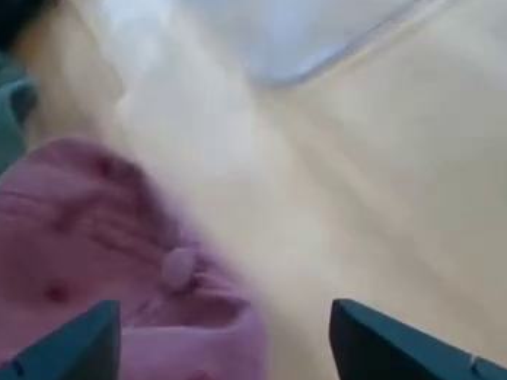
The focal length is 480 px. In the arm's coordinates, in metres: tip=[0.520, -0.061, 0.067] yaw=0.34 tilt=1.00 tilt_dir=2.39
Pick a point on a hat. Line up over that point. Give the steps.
Hat: at (130, 374)
Spot straight below the gripper: (339, 371)
Error right in the picture ~ -0.052 m
Error up in the picture ~ -0.002 m
Picture right, in the arm's axes = (cos(yaw), sin(yaw)) = (cos(0.34), sin(0.34)) = (0.943, 0.333)
Picture up, in the arm's axes = (-sin(yaw), cos(yaw)) = (-0.333, 0.943)
Move = error right * picture right + error up * picture up = -0.052 * (0.943, 0.333) + (-0.002) * (-0.333, 0.943) = (-0.048, -0.019) m
Goal = tip + move = (0.520, -0.061) + (-0.048, -0.019) = (0.472, -0.080) m
Length of the move = sqrt((-0.048)**2 + (-0.019)**2) = 0.052 m
Lined up to begin with (within 0.02 m)? 0.052 >= 0.02, so no
